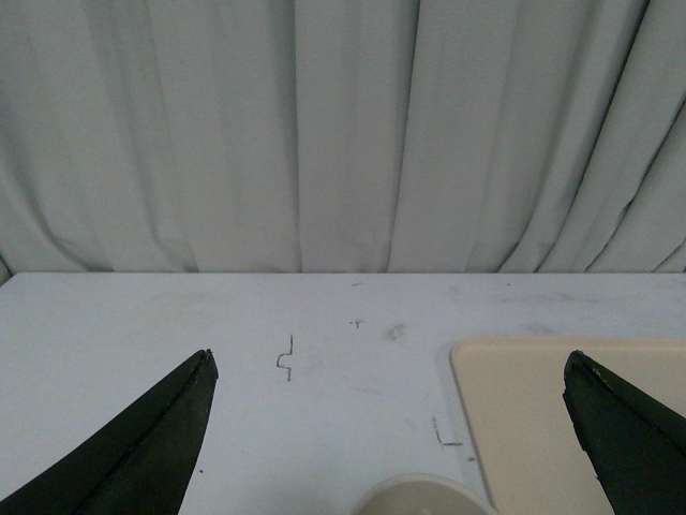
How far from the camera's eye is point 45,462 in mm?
356

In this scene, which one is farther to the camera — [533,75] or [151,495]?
[533,75]

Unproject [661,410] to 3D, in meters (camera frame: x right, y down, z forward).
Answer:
(0.059, 0.027, 0.078)

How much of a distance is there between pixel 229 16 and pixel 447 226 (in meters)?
0.345

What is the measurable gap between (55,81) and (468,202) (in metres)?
0.482

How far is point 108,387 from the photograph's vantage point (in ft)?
1.409

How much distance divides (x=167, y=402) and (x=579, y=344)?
1.696 feet

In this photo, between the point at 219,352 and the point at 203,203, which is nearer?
the point at 219,352

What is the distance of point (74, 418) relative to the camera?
39.6cm

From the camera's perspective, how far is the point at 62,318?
0.523 metres

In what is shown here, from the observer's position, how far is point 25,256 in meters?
0.594

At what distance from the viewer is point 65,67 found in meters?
0.435

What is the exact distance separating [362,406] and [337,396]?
0.028m

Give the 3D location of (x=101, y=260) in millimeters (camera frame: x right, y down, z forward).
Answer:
(-342, -5, 602)

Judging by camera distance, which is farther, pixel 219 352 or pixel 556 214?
pixel 556 214

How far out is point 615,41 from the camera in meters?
0.434

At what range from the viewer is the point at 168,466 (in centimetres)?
7.9

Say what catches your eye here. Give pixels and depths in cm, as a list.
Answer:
- off-white tapered mug (423, 496): 25.5 cm
